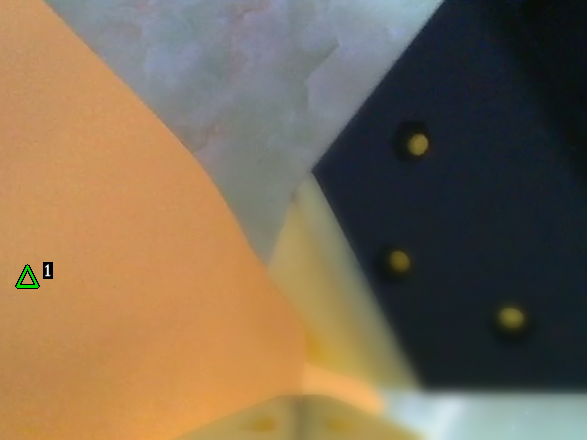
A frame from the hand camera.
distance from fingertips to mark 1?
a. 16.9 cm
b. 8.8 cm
b.
